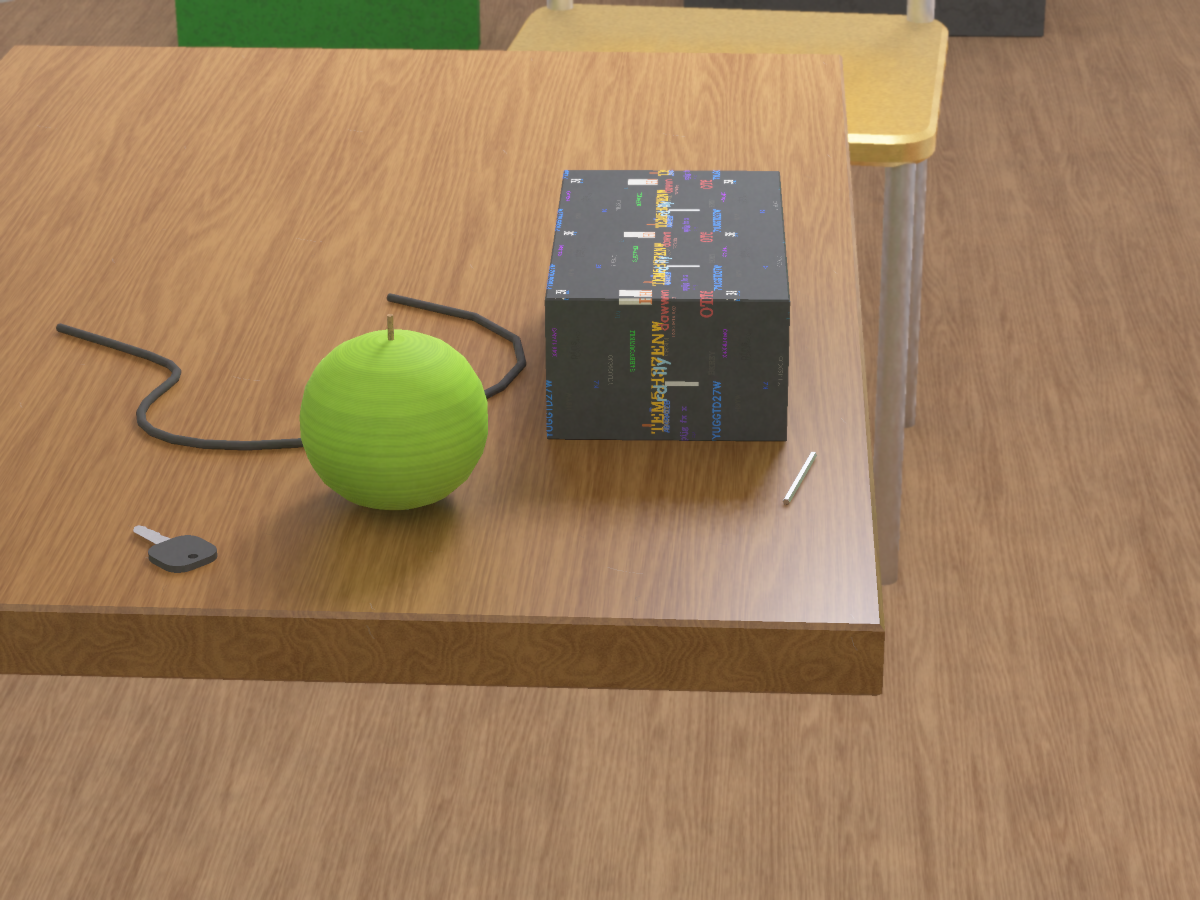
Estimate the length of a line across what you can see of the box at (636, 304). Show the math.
Real size ≈ 10.0 cm
Edges: (545, 304), (789, 306)
Apparent size = √((789 − 545)² + (306 − 304)²) = 244 px
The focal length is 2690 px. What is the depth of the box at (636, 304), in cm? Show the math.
Distance from the camera = focal length × real size ÷ apparent size = 2690 × 10.0 ÷ 244 = 110.2 cm
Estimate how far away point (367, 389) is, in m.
1.028
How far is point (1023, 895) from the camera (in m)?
2.151
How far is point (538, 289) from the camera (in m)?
1.285
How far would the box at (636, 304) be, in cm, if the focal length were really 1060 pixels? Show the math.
Distance from the camera = focal length × real size ÷ apparent size = 1060 × 10.0 ÷ 244 = 43.4 cm
